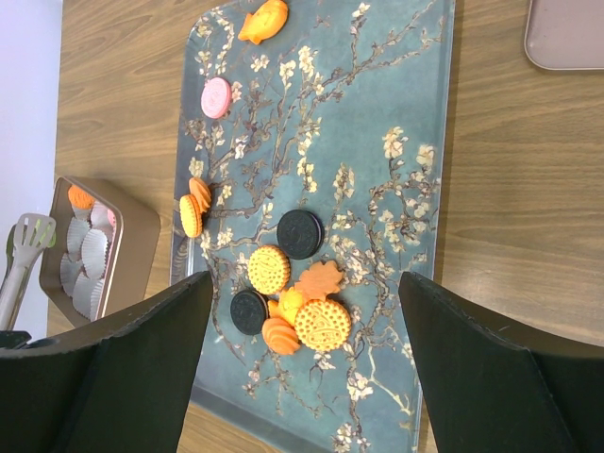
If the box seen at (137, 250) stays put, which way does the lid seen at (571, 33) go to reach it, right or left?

left

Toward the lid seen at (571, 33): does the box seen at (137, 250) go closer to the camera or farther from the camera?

closer

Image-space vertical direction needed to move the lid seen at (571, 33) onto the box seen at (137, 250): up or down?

down

